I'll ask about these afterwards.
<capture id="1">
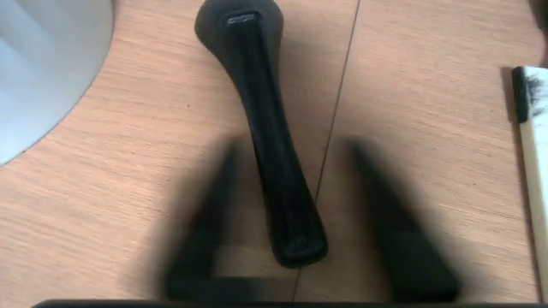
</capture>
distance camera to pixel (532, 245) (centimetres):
13
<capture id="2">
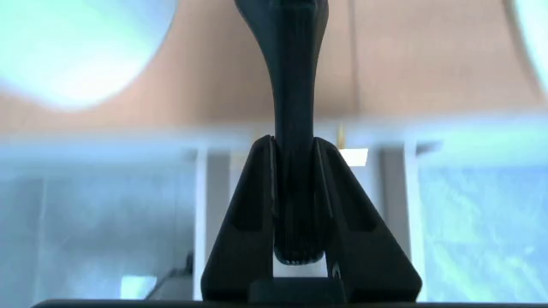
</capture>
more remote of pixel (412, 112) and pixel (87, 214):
pixel (87, 214)
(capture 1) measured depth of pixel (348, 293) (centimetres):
13
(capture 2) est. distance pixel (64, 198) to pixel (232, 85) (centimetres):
128
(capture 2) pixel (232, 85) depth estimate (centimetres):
22
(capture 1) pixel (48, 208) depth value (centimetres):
14
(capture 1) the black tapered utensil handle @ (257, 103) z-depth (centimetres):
12
